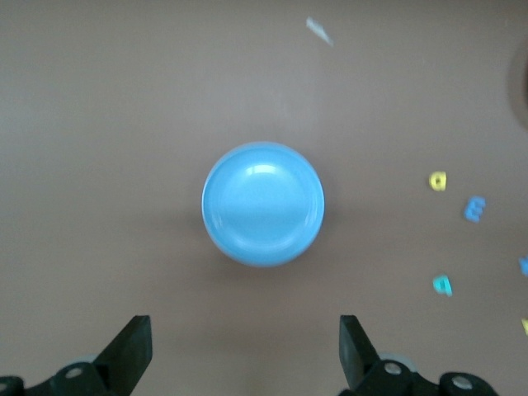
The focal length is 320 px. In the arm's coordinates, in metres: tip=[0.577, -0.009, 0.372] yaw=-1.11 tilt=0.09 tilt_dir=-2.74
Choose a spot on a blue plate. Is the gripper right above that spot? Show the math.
Blue plate: at (262, 197)
Spot straight below the gripper: (261, 198)
Error right in the picture: about 0.002 m
Error up in the picture: about 0.002 m
Picture right, in the arm's axes = (cos(yaw), sin(yaw)) = (cos(-1.11), sin(-1.11)) = (0.445, -0.896)
Picture up, in the arm's axes = (-sin(yaw), cos(yaw)) = (0.896, 0.445)
Move = error right * picture right + error up * picture up = 0.002 * (0.445, -0.896) + 0.002 * (0.896, 0.445) = (0.003, -0.001) m
New position = tip + move = (0.577, -0.009) + (0.003, -0.001) = (0.580, -0.010) m
Distance to move = sqrt(0.003^2 + (-0.001)^2) = 0.003 m
Lined up (within 0.02 m)? 0.003 < 0.02, so yes
